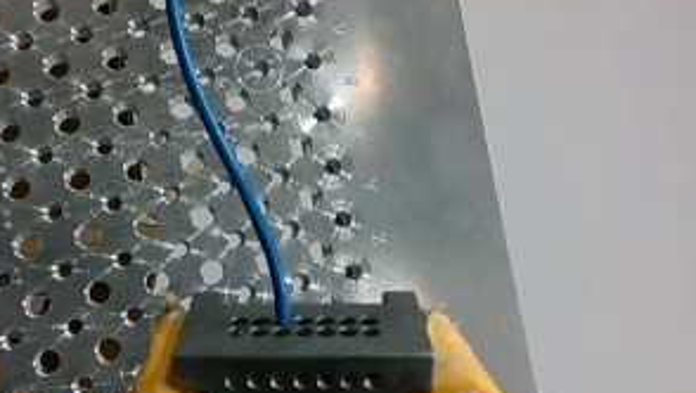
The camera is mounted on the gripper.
In this image, the depth of the surface at <623, 237> is roughly 11.9 in.
As for the surface at <209, 290> and the surface at <621, 320>, the farther away is the surface at <621, 320>.
How much farther the surface at <557, 84> is than the surface at <65, 102> from the camera: 2.3 in.
The surface at <188, 131> sits 10.0 in from the camera.
The distance between the lens and the surface at <550, 320> is 11.5 in.
